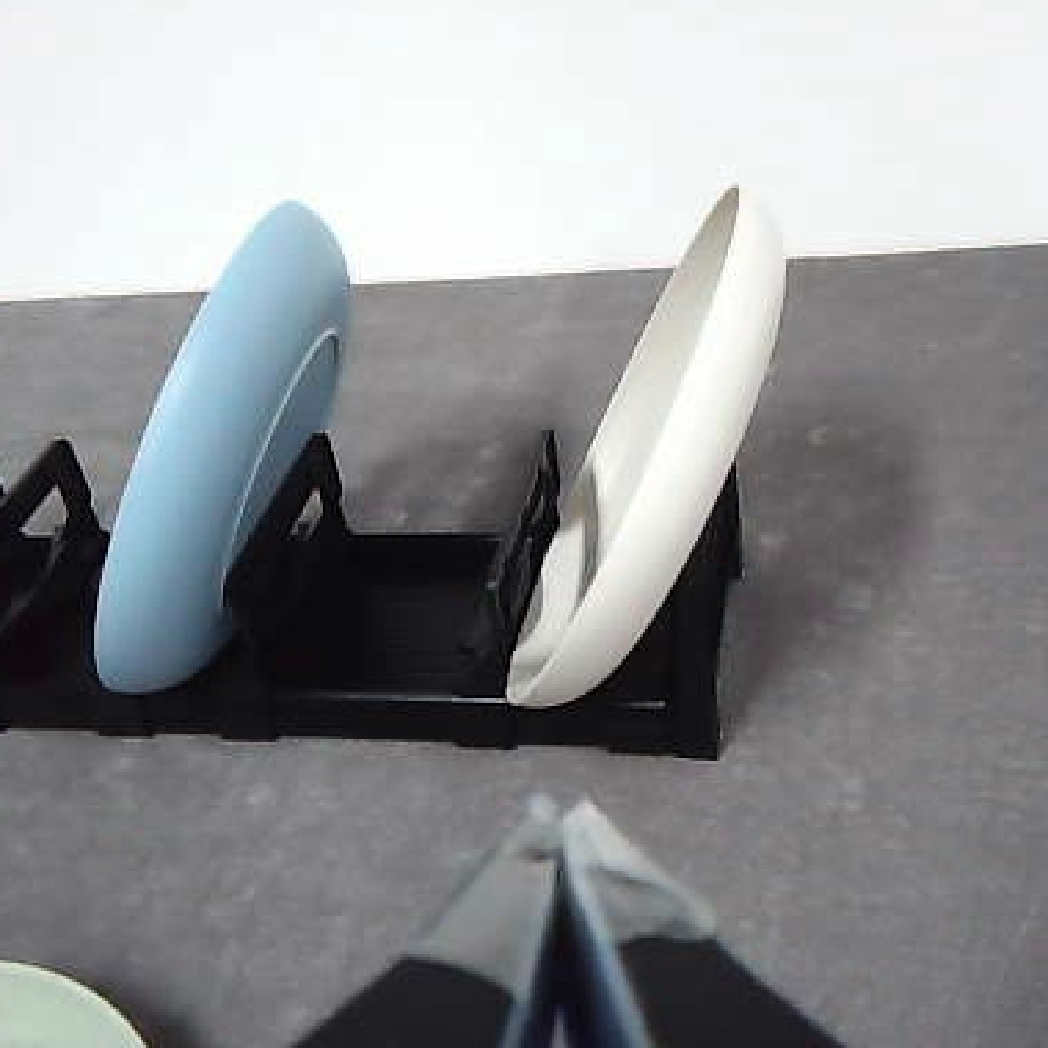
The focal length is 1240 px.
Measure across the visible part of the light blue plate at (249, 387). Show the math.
Physical size ≈ 18.2 cm
Opposite edges: (115, 688), (325, 226)
Size in pixels = √((325 − 115)² + (688 − 226)²) = 507 px
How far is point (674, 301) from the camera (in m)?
0.499
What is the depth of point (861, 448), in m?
0.599
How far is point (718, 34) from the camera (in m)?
0.702
